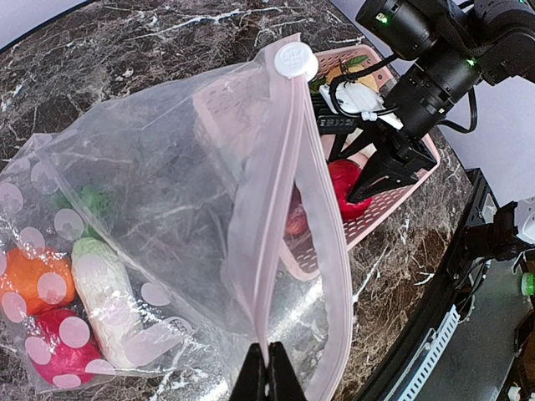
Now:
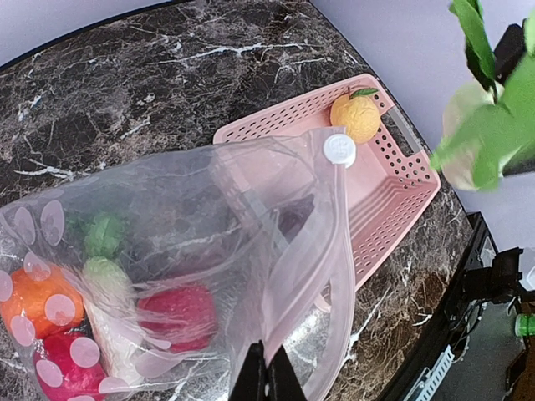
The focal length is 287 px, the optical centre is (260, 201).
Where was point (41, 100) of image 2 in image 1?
[22, 89]
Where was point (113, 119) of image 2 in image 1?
[93, 97]
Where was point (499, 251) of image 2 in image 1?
[500, 206]
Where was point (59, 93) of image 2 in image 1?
[40, 79]
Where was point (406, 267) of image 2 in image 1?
[404, 225]
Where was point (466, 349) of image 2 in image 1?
[471, 309]
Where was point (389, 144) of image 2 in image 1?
hidden
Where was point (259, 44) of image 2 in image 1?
[237, 10]
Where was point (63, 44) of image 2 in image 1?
[41, 32]
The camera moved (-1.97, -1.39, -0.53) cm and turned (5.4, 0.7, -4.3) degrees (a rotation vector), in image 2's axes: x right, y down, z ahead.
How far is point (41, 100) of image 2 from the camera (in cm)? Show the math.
In image 1: (22, 89)
Lens distortion: too large to triangulate
Depth by eye: about 27.9 cm
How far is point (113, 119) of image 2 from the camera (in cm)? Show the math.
In image 1: (93, 97)
Lens distortion: too large to triangulate
Depth by eye: about 31.1 cm
